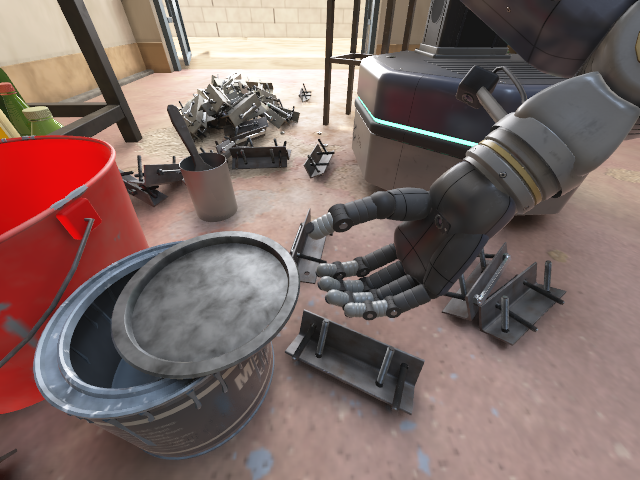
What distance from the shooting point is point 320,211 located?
56.3cm

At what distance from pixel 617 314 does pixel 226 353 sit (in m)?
0.532

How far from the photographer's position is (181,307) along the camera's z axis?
0.712ft

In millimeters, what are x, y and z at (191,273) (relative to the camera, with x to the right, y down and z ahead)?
(-122, 32, 245)

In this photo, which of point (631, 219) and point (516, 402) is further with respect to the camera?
point (631, 219)

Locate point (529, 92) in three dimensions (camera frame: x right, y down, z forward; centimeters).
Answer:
(29.1, -20.5, 36.1)

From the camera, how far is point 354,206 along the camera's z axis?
202 millimetres

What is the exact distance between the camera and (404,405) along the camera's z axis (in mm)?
271

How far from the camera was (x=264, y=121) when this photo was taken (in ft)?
2.913

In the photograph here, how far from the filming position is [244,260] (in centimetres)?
25.9

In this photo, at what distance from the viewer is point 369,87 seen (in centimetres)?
53.0

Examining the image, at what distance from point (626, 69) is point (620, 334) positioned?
1.290 feet

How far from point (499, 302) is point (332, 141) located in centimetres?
69.5

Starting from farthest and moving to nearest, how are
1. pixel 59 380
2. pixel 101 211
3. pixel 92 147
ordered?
pixel 92 147 → pixel 101 211 → pixel 59 380

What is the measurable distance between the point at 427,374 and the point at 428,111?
399 millimetres

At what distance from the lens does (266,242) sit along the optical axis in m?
0.266

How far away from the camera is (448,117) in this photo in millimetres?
419

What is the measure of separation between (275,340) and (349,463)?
15.1 cm

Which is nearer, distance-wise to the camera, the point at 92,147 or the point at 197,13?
the point at 92,147

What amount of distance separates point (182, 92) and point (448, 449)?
5.714 ft

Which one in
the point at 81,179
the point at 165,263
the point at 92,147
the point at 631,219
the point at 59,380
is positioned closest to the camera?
the point at 59,380

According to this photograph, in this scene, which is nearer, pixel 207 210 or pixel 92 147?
pixel 92 147

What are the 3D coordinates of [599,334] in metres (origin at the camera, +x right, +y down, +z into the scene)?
(0.378, 0.128, 0.351)
